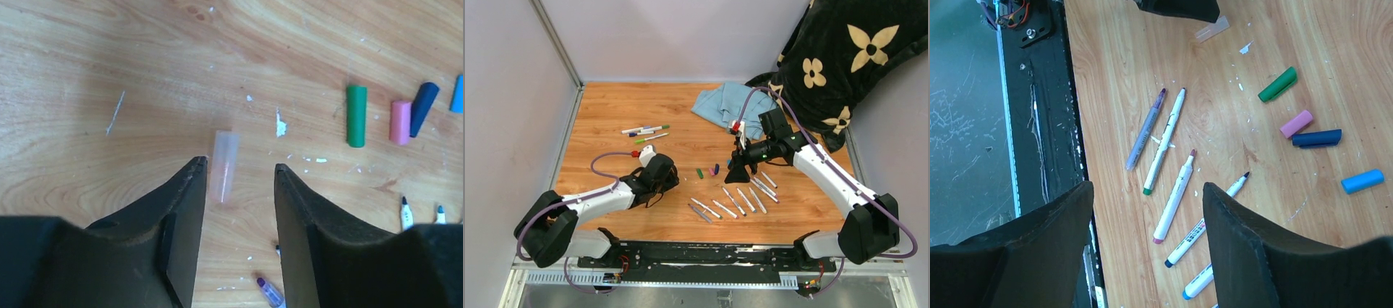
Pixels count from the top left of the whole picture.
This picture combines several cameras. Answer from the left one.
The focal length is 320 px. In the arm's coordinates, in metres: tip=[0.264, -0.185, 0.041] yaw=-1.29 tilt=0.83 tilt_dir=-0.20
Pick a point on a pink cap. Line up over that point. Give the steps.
Pink cap: at (400, 122)
Where the gripper would land: (213, 154)
Gap right in the image ≈ 0.137 m
Gap up in the image ≈ 0.014 m
Image right, in the arm's axes = (cos(yaw), sin(yaw)) = (cos(-1.29), sin(-1.29)) = (0.277, -0.961)
Image up, in the arm's axes = (-sin(yaw), cos(yaw)) = (0.961, 0.277)
Move = gap right × image right + gap up × image up = 0.137 × (0.277, -0.961) + 0.014 × (0.961, 0.277) = (0.051, -0.128) m
Target = tip + move = (0.264, -0.185) + (0.051, -0.128) = (0.315, -0.313) m
Length of the move = √(0.051² + (-0.128)²) = 0.138 m
Lined up already (within 0.02 m)? 0.138 ≥ 0.02, so no
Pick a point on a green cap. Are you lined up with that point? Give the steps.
Green cap: at (356, 115)
Where the gripper would land: (213, 154)
Gap right in the image ≈ 0.095 m
Gap up in the image ≈ 0.019 m
Image right, in the arm's axes = (cos(yaw), sin(yaw)) = (cos(-1.29), sin(-1.29)) = (0.277, -0.961)
Image up, in the arm's axes = (-sin(yaw), cos(yaw)) = (0.961, 0.277)
Move = gap right × image right + gap up × image up = 0.095 × (0.277, -0.961) + 0.019 × (0.961, 0.277) = (0.045, -0.086) m
Target = tip + move = (0.264, -0.185) + (0.045, -0.086) = (0.309, -0.271) m
Length of the move = √(0.045² + (-0.086)²) = 0.097 m
Lined up (within 0.02 m)? 0.097 ≥ 0.02, so no
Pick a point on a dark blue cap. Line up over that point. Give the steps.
Dark blue cap: at (423, 108)
Where the gripper would land: (213, 154)
Gap right in the image ≈ 0.160 m
Gap up in the image ≈ 0.022 m
Image right, in the arm's axes = (cos(yaw), sin(yaw)) = (cos(-1.29), sin(-1.29)) = (0.277, -0.961)
Image up, in the arm's axes = (-sin(yaw), cos(yaw)) = (0.961, 0.277)
Move = gap right × image right + gap up × image up = 0.160 × (0.277, -0.961) + 0.022 × (0.961, 0.277) = (0.065, -0.148) m
Target = tip + move = (0.264, -0.185) + (0.065, -0.148) = (0.329, -0.333) m
Length of the move = √(0.065² + (-0.148)²) = 0.162 m
Lined up already (within 0.02 m)? 0.162 ≥ 0.02, so no
